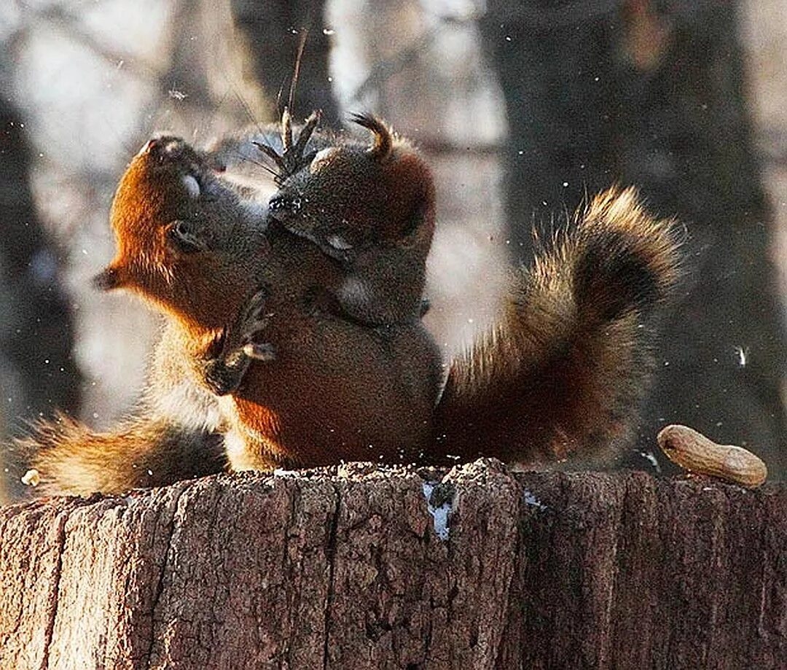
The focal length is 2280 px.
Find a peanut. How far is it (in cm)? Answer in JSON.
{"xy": [711, 456], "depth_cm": 76.2}
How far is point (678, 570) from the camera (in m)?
0.72
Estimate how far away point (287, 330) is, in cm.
82.9
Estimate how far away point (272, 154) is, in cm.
84.7
